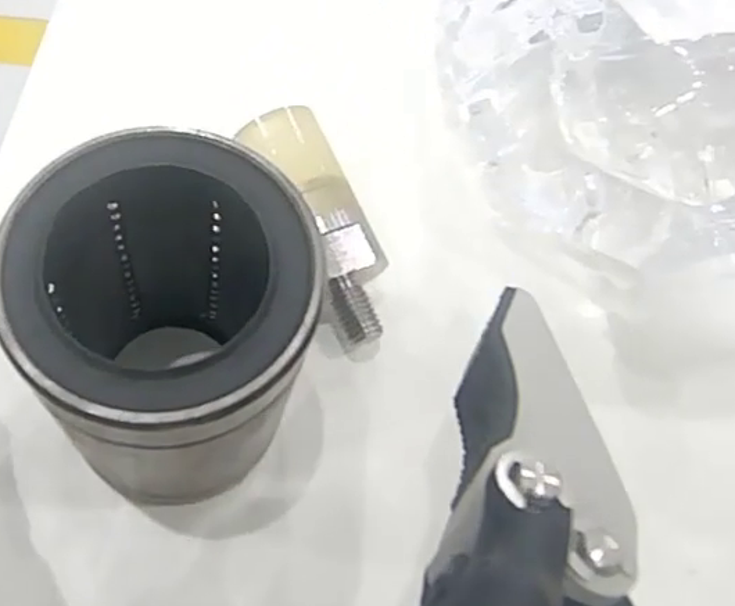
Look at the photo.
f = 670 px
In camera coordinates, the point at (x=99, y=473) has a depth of 5 in.
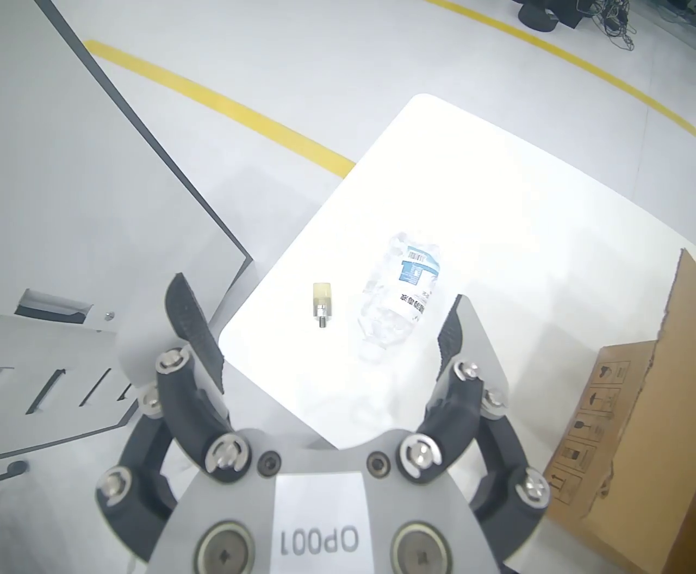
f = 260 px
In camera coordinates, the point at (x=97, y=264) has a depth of 18 in.
